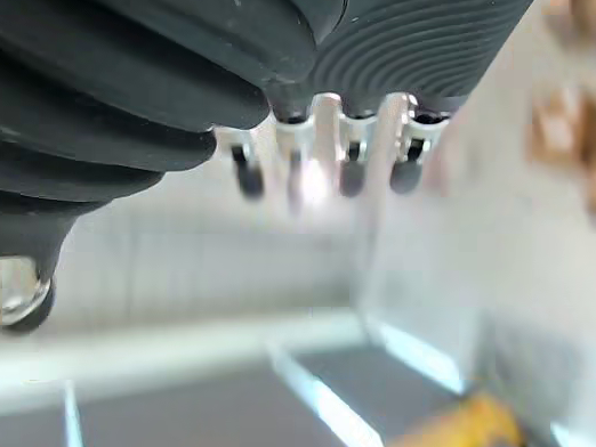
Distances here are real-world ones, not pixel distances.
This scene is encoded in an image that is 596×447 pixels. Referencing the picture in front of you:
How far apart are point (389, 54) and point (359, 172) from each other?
8.5 cm

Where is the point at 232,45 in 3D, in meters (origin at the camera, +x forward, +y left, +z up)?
(0.063, 0.012, 0.032)

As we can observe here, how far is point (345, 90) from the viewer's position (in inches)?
3.92

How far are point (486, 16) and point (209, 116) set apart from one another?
0.214ft

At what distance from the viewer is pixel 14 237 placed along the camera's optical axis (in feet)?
0.244

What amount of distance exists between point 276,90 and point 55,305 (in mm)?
1335

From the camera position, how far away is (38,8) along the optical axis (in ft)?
0.157

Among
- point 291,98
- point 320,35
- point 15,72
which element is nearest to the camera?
point 15,72

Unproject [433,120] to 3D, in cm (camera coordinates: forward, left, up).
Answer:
(11.7, -4.6, 3.5)

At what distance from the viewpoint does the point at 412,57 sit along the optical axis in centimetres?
8.4

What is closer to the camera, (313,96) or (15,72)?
(15,72)

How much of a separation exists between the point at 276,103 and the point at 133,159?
51mm

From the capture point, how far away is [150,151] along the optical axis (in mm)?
73

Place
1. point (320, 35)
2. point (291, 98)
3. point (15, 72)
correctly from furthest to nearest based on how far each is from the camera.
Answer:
point (291, 98)
point (320, 35)
point (15, 72)

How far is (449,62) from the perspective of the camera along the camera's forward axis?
87 millimetres

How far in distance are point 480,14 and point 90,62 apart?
0.078 m

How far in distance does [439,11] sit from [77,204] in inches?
3.48

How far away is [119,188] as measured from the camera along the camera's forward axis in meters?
0.083

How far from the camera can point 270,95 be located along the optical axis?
3.89 inches

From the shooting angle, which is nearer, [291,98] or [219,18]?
[219,18]

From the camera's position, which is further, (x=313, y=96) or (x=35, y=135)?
(x=313, y=96)

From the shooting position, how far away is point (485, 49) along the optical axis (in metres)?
0.087

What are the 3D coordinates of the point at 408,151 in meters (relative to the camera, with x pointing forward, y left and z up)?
(0.145, -0.046, 0.030)
